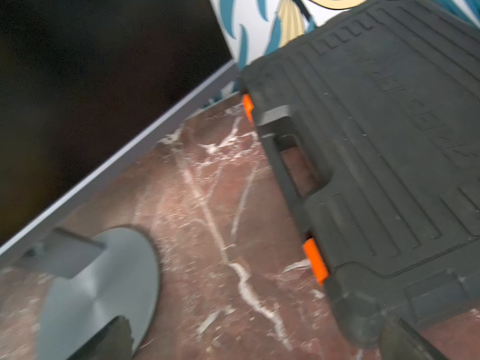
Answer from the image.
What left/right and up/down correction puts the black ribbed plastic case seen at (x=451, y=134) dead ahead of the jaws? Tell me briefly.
Move 182 mm right and 17 mm up.
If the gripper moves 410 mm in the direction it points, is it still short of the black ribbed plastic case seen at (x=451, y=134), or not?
no
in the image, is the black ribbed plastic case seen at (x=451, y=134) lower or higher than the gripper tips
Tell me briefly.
In the image, the black ribbed plastic case seen at (x=451, y=134) appears higher than the gripper tips.
